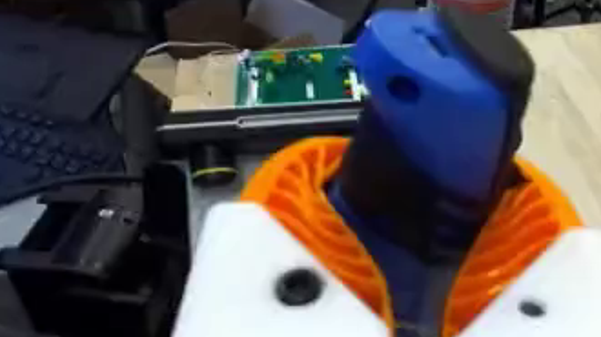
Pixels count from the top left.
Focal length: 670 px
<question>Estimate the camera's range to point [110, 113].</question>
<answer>The depth is 0.835 meters.</answer>
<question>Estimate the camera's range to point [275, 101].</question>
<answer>The depth is 0.836 meters.</answer>
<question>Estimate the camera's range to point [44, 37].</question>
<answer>The depth is 0.928 meters.</answer>
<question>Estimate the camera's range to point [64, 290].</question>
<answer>The depth is 0.386 meters.</answer>
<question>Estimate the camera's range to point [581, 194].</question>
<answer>The depth is 0.667 meters.</answer>
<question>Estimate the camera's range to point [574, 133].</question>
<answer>The depth is 0.746 meters.</answer>
